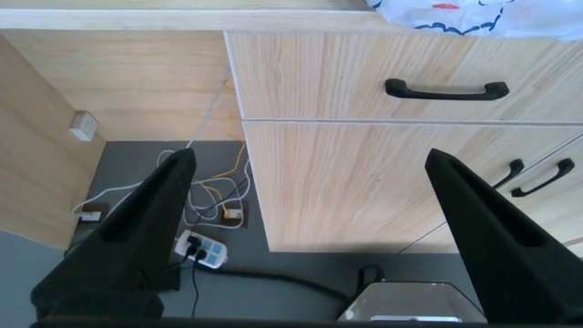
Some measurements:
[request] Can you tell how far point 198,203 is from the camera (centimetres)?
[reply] Roughly 107.1 centimetres from the viewpoint.
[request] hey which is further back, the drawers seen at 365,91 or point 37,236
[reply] It would be point 37,236.
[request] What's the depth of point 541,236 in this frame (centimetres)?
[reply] I'd estimate 8.4 centimetres.
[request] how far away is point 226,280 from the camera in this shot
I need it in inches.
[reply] About 38.9 inches from the camera.
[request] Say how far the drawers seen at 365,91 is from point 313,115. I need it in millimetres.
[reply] Approximately 69 millimetres.
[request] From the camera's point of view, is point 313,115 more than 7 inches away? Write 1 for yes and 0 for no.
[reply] 1
